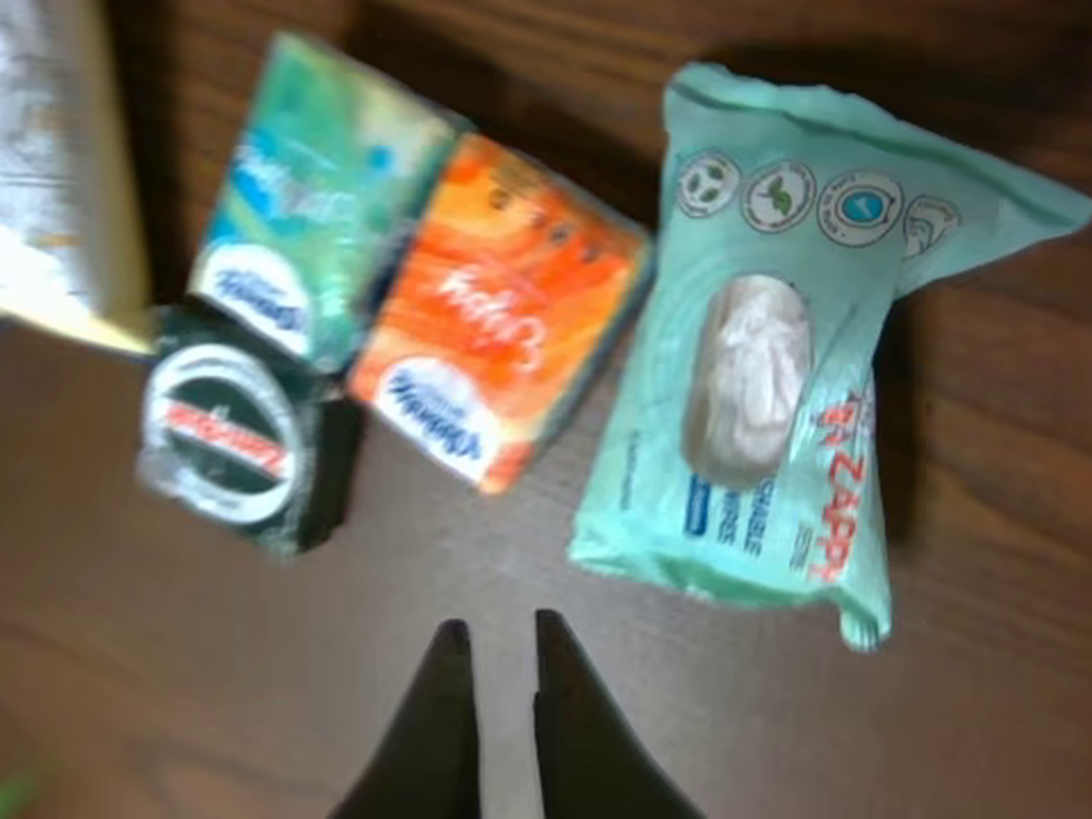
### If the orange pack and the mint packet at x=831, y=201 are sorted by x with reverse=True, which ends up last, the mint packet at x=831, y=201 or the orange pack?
the orange pack

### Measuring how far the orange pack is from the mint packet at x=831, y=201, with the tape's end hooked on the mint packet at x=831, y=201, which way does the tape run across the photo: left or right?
left

